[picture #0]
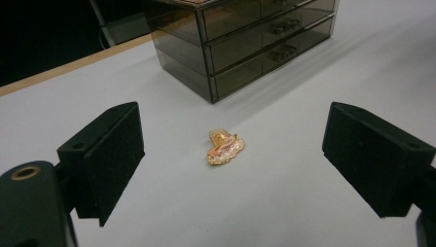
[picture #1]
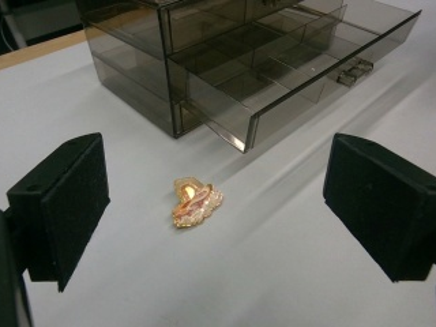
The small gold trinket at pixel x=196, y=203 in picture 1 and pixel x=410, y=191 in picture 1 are 13.6cm apart.
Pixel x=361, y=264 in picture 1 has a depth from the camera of 17.3cm.
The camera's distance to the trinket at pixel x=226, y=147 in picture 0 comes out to 20.1cm.
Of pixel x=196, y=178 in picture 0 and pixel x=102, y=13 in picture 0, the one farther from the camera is pixel x=102, y=13 in picture 0.
